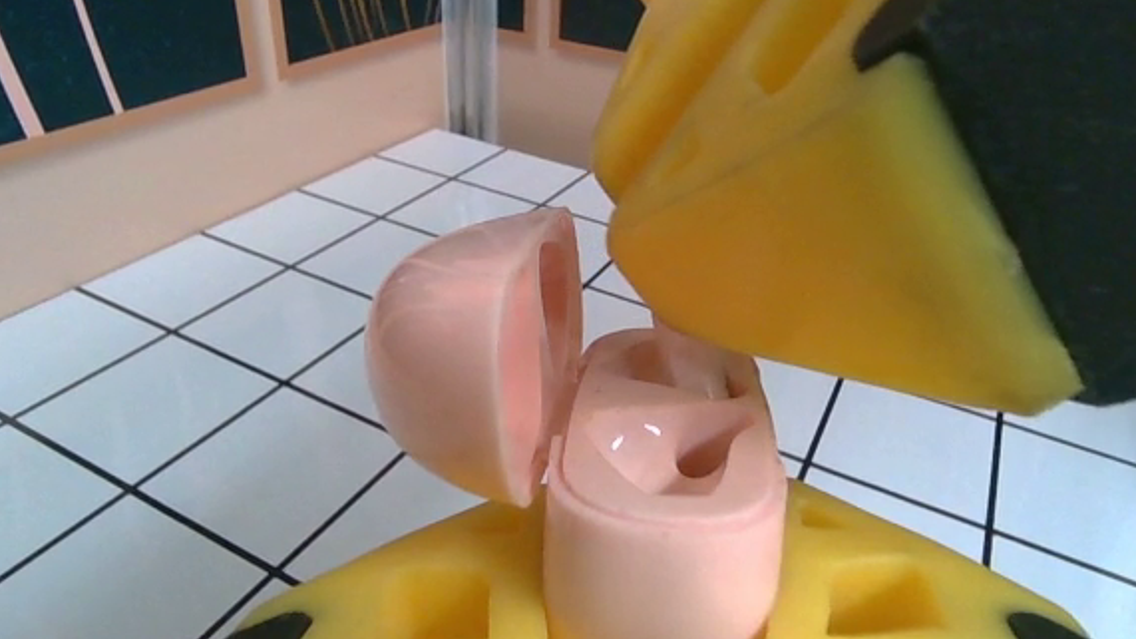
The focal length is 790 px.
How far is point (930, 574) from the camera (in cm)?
7.3
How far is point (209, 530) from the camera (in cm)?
37.9
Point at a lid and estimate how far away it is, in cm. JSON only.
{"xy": [472, 335], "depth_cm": 7.1}
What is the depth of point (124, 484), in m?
0.40
